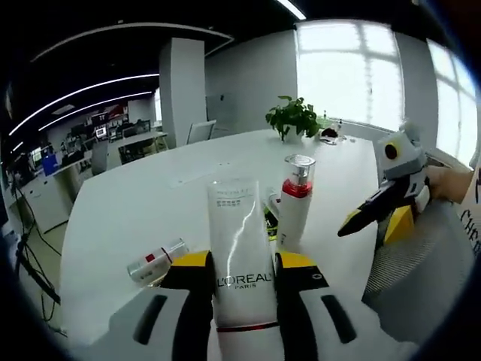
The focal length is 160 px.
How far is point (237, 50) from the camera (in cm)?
252.6
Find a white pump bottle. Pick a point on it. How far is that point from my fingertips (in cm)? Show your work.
Where the fingertips would meet: pixel (240, 241), depth ~ 12.4 cm
White pump bottle: pixel (294, 201), depth ~ 21.0 cm
Ahead = object depth - fingertip depth = 21.0 - 12.4 = 8.6 cm
Right of the fingertips ~ 7.3 cm
Down from the fingertips ~ -2.0 cm
Distance = sqrt(ahead**2 + right**2 + down**2) = sqrt(8.6**2 + 7.3**2 + (-2.0)**2) = 11.5 cm
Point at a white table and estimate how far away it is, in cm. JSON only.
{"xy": [135, 203], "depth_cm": 40.5}
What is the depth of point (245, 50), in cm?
241.8
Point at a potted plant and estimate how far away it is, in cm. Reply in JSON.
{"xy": [293, 118], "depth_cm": 91.7}
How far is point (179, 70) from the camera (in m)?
2.13
